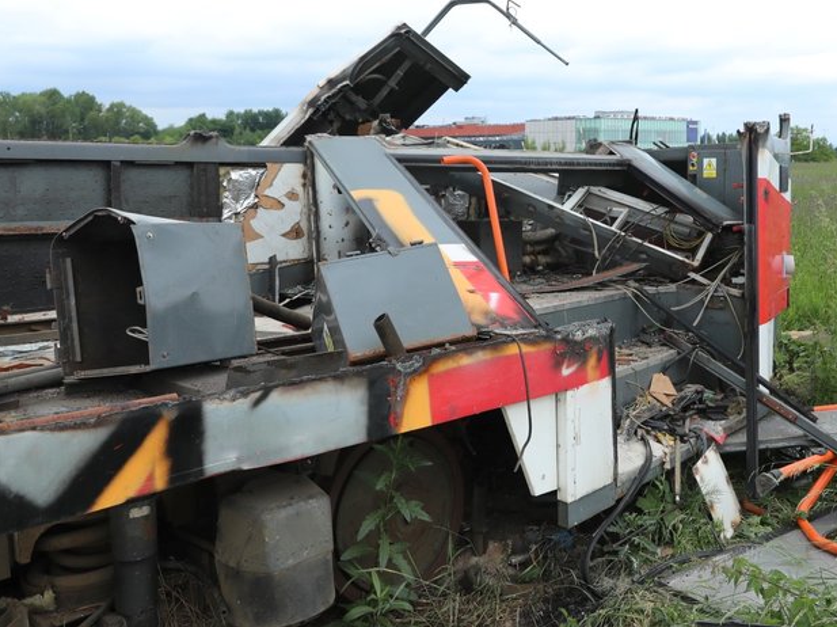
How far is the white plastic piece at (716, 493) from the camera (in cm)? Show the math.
Opposite edges: (702, 454), (734, 533)
True size ≈ 35.6 cm
Size in the image = sqrt((734 - 702)^2 + (533 - 454)^2) = 85 px
Focal length ≈ 900 px
Depth = focal length * true size / size in the image = 900 * 35.6 / 85 = 376.9 cm
